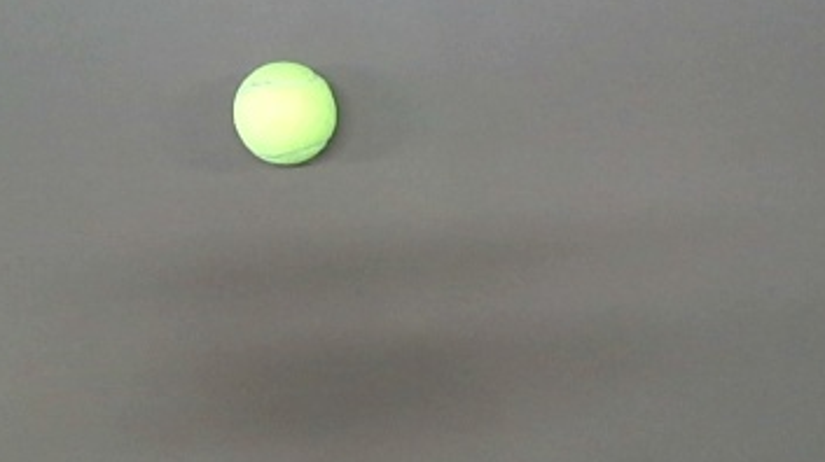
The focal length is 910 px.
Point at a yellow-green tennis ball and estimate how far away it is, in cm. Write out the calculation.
Pixel: (281, 108)
Edges: (234, 114), (335, 114)
Span in pixels = 335 − 234 = 101 px
Physical span ≈ 6.4 cm
Depth = focal length × physical span ÷ span in pixels = 910 × 6.4 ÷ 101 = 57.7 cm
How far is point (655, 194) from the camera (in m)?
0.624
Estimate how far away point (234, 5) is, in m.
0.602
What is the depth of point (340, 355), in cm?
64.8
